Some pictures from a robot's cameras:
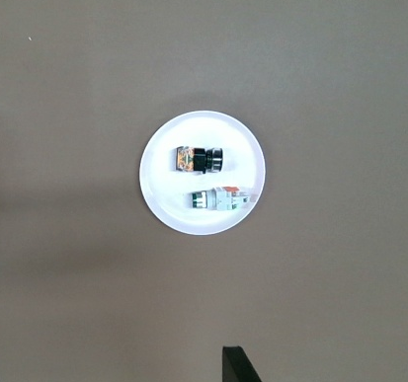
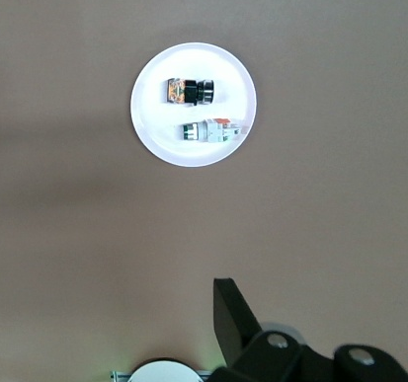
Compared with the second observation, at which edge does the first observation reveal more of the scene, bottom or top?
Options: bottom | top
top
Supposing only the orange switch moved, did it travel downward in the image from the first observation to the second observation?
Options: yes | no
no
